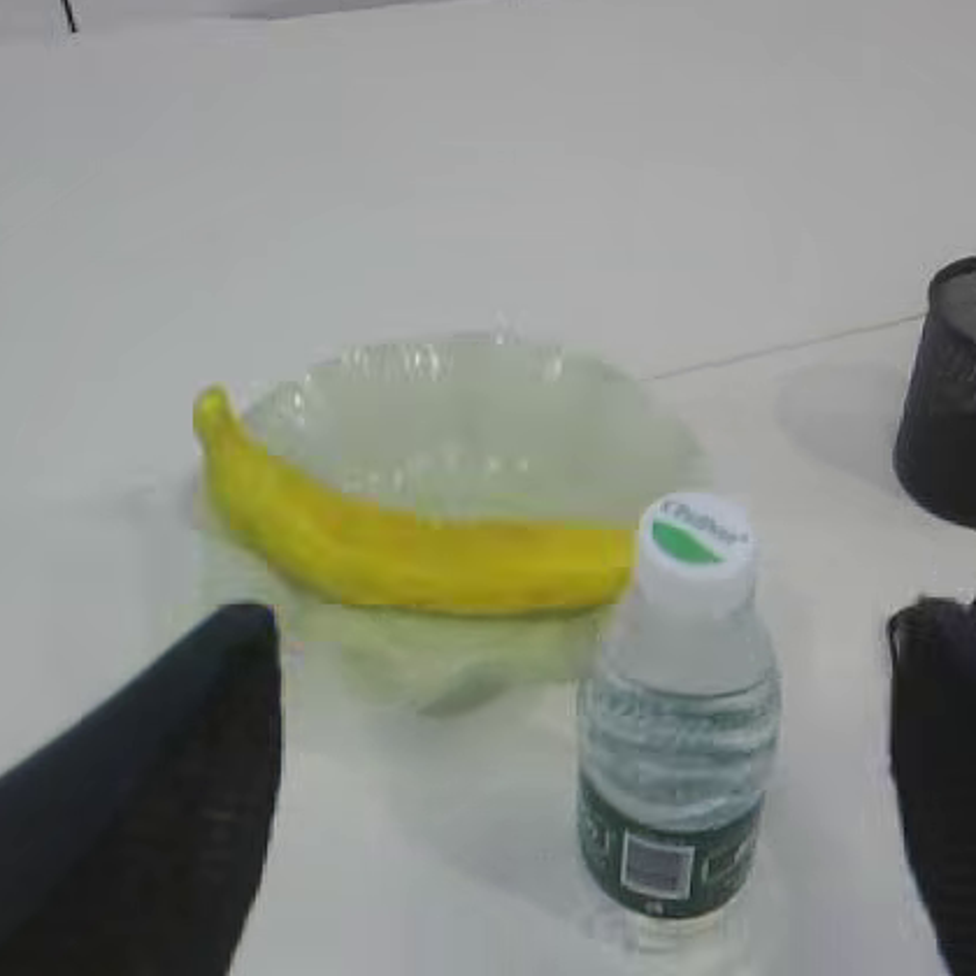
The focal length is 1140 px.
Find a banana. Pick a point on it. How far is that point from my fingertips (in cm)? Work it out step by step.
Where the fingertips would meet: pixel (589, 680), depth ~ 12.0 cm
Banana: pixel (370, 556), depth ~ 47.5 cm
Forward = object depth - fingertip depth = 47.5 - 12.0 = 35.5 cm
Right of the fingertips ~ -8.4 cm
Down from the fingertips ~ 4.2 cm
Straight-line distance = sqrt(forward**2 + right**2 + down**2) = sqrt(35.5**2 + (-8.4)**2 + 4.2**2) = 36.7 cm
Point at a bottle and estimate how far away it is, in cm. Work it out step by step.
Location: (682, 695)
Edges: (579, 693), (776, 726)
Apparent size = sqrt((776 - 579)**2 + (726 - 693)**2) = 200 px
Physical size ~ 5.6 cm
Distance = focal length * physical size / apparent size = 1140 * 5.6 / 200 = 31.9 cm
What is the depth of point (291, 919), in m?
0.39
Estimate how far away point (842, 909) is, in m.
0.39
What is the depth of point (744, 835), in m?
0.34
